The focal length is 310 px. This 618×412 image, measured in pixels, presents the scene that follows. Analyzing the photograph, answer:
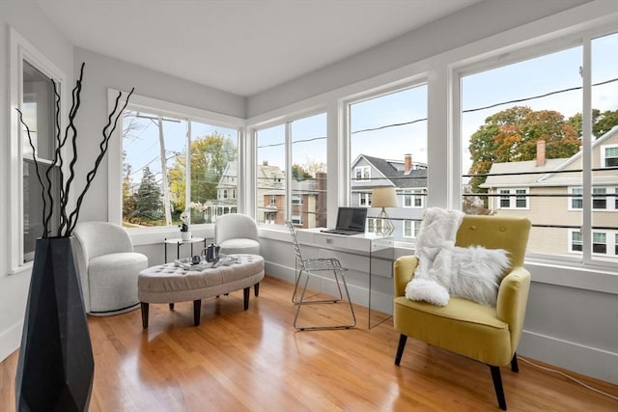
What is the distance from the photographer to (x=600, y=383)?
6.26 ft

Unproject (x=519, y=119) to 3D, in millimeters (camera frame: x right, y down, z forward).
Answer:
(1641, -679, 2410)

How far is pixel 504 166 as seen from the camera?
2469mm

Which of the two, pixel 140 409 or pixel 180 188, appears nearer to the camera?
pixel 140 409

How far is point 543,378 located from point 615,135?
1633 millimetres

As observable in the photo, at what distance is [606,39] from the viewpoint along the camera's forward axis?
204 cm

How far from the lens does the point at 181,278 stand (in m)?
2.61

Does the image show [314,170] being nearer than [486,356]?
No

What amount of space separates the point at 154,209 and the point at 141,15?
223 cm

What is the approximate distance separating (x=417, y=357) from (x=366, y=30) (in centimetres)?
286

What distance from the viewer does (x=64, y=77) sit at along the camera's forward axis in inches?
121

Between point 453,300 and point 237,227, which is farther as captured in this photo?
point 237,227

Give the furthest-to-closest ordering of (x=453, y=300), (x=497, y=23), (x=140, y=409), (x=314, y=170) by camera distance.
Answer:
(x=314, y=170) → (x=497, y=23) → (x=453, y=300) → (x=140, y=409)

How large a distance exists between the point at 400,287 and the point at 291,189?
261 cm

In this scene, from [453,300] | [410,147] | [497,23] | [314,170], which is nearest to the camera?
[453,300]

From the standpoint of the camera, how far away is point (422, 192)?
9.70 feet

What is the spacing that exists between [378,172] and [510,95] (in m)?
1.34

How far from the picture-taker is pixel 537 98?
233cm

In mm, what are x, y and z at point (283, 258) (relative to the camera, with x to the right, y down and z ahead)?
(-356, 725, 4289)

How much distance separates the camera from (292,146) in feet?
14.6

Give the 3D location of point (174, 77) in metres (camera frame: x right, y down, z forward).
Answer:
(-1.80, -1.72, 4.12)

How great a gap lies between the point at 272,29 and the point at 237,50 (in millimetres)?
611

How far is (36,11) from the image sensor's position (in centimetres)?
259
